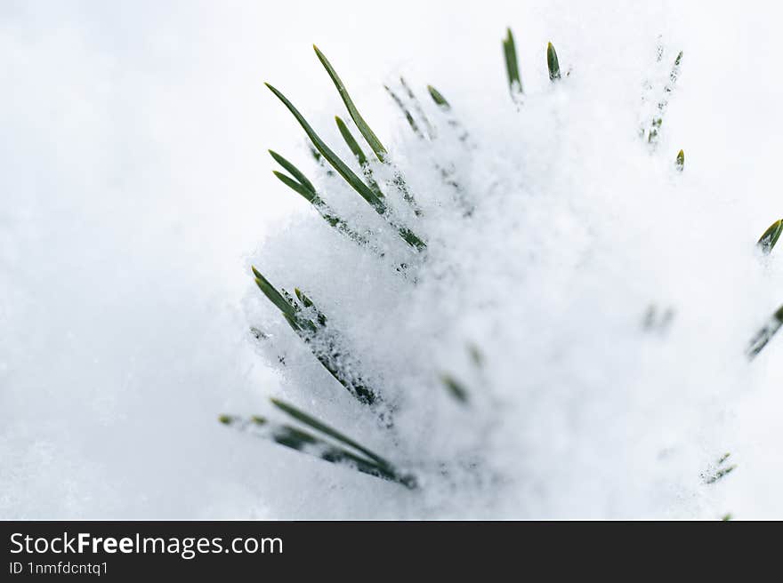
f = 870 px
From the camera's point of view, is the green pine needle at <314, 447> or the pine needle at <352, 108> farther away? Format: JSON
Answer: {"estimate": "pine needle"}
